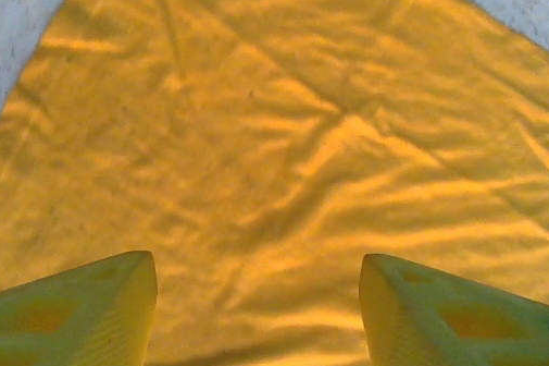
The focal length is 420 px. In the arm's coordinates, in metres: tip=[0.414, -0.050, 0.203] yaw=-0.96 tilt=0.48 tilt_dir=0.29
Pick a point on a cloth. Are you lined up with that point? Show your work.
Cloth: at (254, 99)
Going straight down, the gripper lands at: (211, 167)
Gap right in the picture: about 0.029 m
Gap up in the picture: about 0.045 m
Picture right, in the arm's axes = (cos(yaw), sin(yaw)) = (cos(-0.96), sin(-0.96)) = (0.574, -0.819)
Picture up, in the arm's axes = (-sin(yaw), cos(yaw)) = (0.819, 0.574)
Move = gap right * picture right + gap up * picture up = 0.029 * (0.574, -0.819) + 0.045 * (0.819, 0.574) = (0.054, 0.002) m
Goal = tip + move = (0.414, -0.050) + (0.054, 0.002) = (0.468, -0.048) m
Length of the move = sqrt(0.054^2 + 0.002^2) = 0.054 m
Lined up (within 0.02 m)? 0.054 >= 0.02, so no
